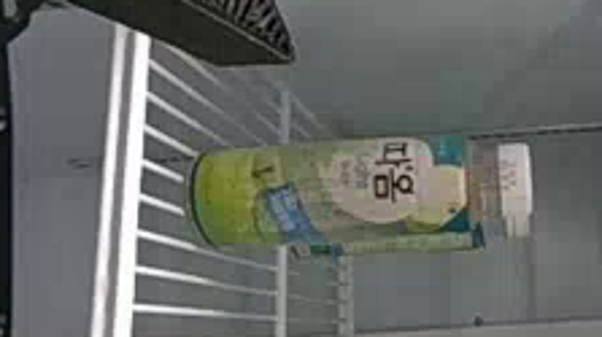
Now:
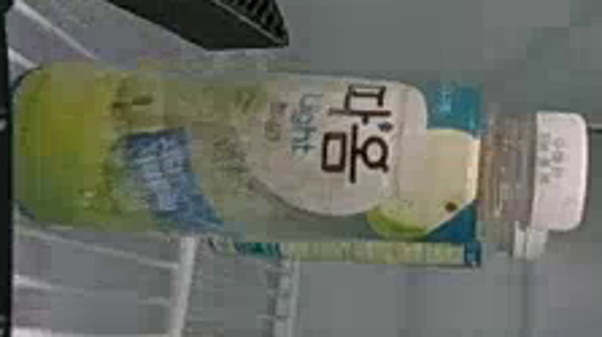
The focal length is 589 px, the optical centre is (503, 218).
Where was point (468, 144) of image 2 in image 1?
[457, 172]
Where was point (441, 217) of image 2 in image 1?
[446, 217]
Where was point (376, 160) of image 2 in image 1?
[406, 188]
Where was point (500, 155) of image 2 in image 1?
[478, 176]
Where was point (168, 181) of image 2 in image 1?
[289, 214]
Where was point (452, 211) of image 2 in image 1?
[453, 213]
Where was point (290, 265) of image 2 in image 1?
[345, 262]
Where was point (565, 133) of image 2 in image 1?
[515, 158]
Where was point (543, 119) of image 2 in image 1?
[503, 150]
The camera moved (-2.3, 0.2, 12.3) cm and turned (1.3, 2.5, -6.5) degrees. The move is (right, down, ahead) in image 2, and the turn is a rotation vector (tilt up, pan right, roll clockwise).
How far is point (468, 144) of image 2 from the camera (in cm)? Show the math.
Match in image 1: (457, 172)
Lens distortion: small
Without the rotation = (457, 172) rotated by (-1.3, -2.5, 6.5) degrees = (436, 179)
Disparity in y = 179 - 144 = 35 px
Pixels from centre = 179 - 218 = -39 px
Depth = (focal length * move down - pixels from centre * move ahead) / disparity = (589 * 0.2 - (-39) * 12.3) / 35 = (117.8 - (-479.7)) / 35 = 597.5 / 35 = 17.1 cm
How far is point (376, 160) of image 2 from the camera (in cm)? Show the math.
Match in image 1: (406, 188)
Lens distortion: small
Without the rotation = (406, 188) rotated by (-1.3, -2.5, 6.5) degrees = (383, 189)
Disparity in y = 189 - 160 = 29 px
Pixels from centre = 189 - 218 = -29 px
Depth = (focal length * move down - pixels from centre * move ahead) / disparity = (589 * 0.2 - (-29) * 12.3) / 29 = (117.8 - (-356.7)) / 29 = 474.5 / 29 = 16.4 cm
